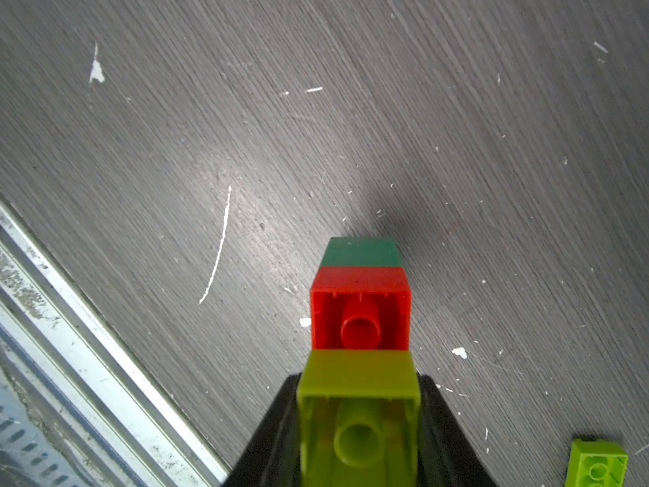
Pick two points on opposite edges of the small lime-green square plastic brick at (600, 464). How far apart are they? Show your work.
True size ≈ 3.7 cm
Edge pixels: (569, 462), (626, 466)
Apparent size = √((626 − 569)² + (466 − 462)²) = 57 px
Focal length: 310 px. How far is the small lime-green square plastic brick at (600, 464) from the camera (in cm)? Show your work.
Depth = focal length × true size ÷ apparent size = 310 × 3.7 ÷ 57 = 20.1 cm
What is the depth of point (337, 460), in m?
0.082
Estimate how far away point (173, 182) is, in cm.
19.1
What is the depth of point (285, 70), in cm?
17.7
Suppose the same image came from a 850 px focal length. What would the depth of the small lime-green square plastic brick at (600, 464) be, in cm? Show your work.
Depth = focal length × true size ÷ apparent size = 850 × 3.7 ÷ 57 = 55.2 cm
